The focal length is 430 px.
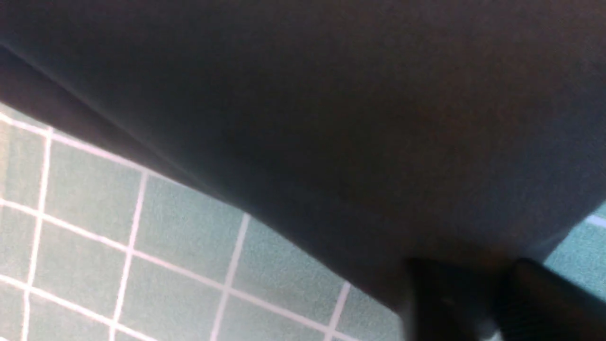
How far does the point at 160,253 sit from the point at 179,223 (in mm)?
18

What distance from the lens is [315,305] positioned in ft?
0.594

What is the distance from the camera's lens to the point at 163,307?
0.662 ft

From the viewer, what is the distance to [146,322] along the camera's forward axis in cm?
20.6

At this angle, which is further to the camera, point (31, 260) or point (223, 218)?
point (31, 260)

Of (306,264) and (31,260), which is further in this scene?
(31,260)

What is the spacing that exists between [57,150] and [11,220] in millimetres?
50

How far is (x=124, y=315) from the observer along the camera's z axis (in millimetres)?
209

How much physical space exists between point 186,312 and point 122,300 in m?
0.034

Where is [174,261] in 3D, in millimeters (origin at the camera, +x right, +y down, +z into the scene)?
(-62, 38, 195)

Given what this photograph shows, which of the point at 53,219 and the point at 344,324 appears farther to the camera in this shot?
the point at 53,219

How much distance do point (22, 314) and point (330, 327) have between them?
0.545ft

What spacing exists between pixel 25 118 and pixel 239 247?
117mm

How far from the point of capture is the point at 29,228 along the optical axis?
21.2 centimetres

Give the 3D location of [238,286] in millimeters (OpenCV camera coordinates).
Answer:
(-32, 48, 189)

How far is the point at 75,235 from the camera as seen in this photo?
206 mm

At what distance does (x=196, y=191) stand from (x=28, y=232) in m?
0.096

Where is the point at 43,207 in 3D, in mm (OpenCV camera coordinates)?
(-129, 14, 207)

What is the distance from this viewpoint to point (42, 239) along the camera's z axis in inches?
8.32

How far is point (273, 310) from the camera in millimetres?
187

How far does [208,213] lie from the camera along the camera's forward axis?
18.5cm
